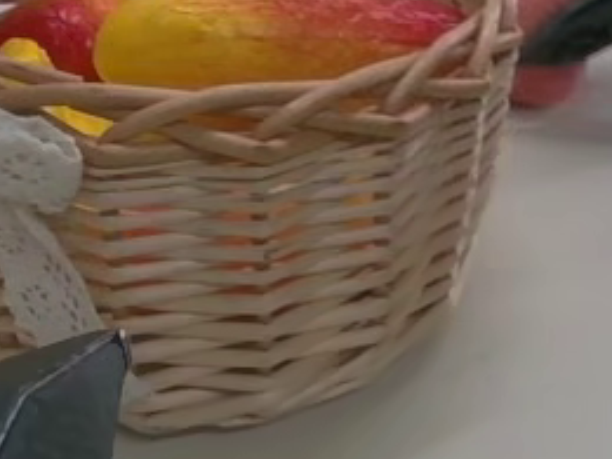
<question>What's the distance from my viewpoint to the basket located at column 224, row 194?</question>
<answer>21 cm</answer>
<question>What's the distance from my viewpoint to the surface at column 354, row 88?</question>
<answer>20 cm</answer>
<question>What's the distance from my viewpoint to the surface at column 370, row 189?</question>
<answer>22 cm</answer>
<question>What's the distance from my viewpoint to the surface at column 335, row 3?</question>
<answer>28 cm</answer>
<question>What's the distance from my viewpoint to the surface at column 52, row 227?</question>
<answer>21 cm</answer>
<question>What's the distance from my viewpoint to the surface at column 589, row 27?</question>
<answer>39 cm</answer>
